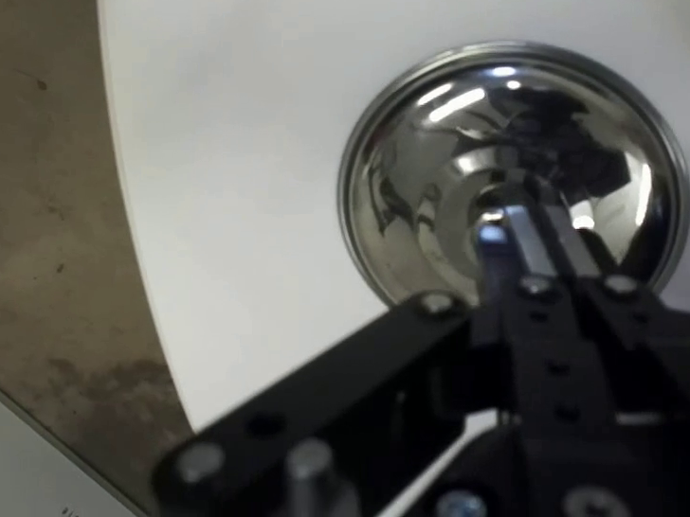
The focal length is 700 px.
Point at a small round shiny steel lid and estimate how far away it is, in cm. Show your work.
Position in the image: (507, 113)
Edge pixels: (339, 183), (682, 158)
Span in the image = sqrt((682 - 339)^2 + (183 - 158)^2) = 344 px
True span: about 9.3 cm
Distance = focal length * true span / span in the image = 700 * 9.3 / 344 = 18.9 cm
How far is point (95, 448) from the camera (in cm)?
145.3
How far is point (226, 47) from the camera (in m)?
0.198
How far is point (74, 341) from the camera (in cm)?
133.5
